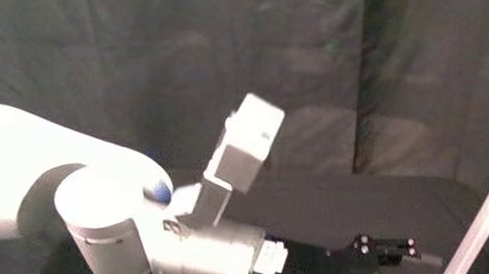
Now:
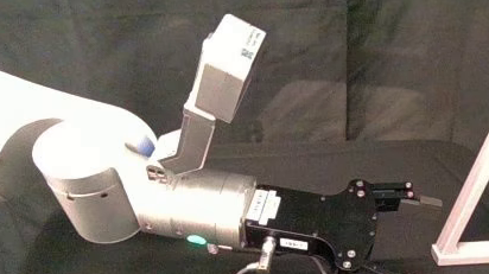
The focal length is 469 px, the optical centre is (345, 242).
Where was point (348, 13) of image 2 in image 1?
[361, 55]
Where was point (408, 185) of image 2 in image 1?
[411, 242]
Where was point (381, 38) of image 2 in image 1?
[393, 79]
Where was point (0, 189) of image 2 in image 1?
[20, 228]
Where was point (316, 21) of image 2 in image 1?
[331, 61]
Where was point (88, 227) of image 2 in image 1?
[102, 268]
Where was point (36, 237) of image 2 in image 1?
[44, 264]
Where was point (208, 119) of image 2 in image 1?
[225, 188]
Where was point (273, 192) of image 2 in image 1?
[280, 244]
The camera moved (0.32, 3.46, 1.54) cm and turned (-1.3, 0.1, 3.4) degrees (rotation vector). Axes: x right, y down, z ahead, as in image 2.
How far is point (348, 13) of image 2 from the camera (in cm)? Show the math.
In image 1: (361, 55)
Lens distortion: small
With the camera's turn undone = (361, 55) rotated by (1.3, -0.1, -3.4) degrees = (349, 42)
Disparity in y = 42 - 13 = 29 px
Pixels from centre = 42 - 242 = -200 px
Depth = (focal length * move down - pixels from centre * move ahead) / disparity = (469 * 3.46 - (-200) * 1.54) / 29 = (1622.74 - (-308)) / 29 = 1930.74 / 29 = 66.6 cm
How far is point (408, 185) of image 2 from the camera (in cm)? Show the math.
In image 1: (411, 242)
Lens distortion: small
With the camera's turn undone = (411, 242) rotated by (1.3, -0.1, -3.4) degrees = (410, 227)
Disparity in y = 227 - 185 = 42 px
Pixels from centre = 227 - 242 = -15 px
Depth = (focal length * move down - pixels from centre * move ahead) / disparity = (469 * 3.46 - (-15) * 1.54) / 42 = (1622.74 - (-23.1)) / 42 = 1645.84 / 42 = 39.2 cm
